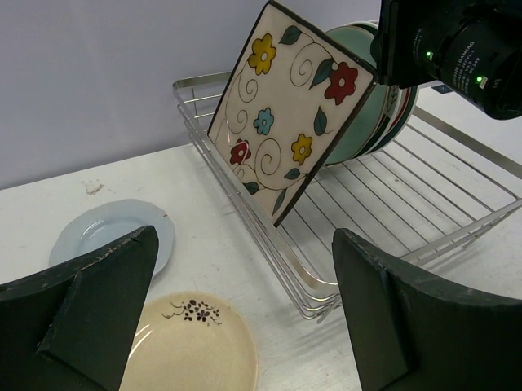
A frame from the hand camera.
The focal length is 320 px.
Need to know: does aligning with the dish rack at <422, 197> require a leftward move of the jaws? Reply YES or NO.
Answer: NO
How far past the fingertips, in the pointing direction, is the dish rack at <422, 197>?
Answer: It's 226mm.
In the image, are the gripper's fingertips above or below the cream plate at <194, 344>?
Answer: The gripper's fingertips appear above the cream plate at <194, 344> in the image.
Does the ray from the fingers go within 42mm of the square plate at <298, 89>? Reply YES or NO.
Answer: NO
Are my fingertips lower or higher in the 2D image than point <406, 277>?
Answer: In the 2D image, the fingertips appear higher than point <406, 277>.
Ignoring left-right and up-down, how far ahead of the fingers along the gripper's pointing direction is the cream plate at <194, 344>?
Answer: Around 10mm to go.
